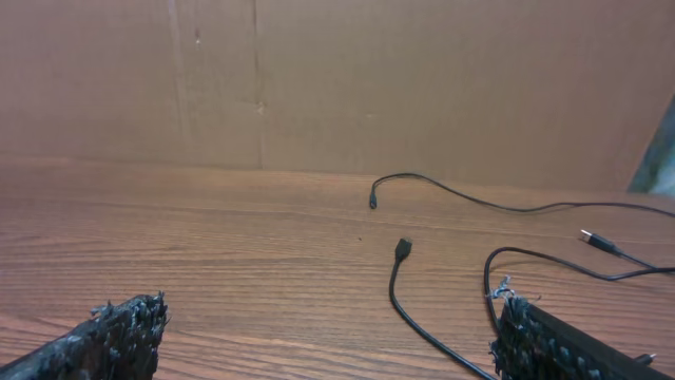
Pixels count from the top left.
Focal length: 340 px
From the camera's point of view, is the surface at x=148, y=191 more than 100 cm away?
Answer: no
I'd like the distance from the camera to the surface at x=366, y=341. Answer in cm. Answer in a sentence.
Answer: Its depth is about 30.3 cm.
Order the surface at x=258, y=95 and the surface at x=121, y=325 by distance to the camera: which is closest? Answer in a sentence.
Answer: The surface at x=121, y=325 is nearer.
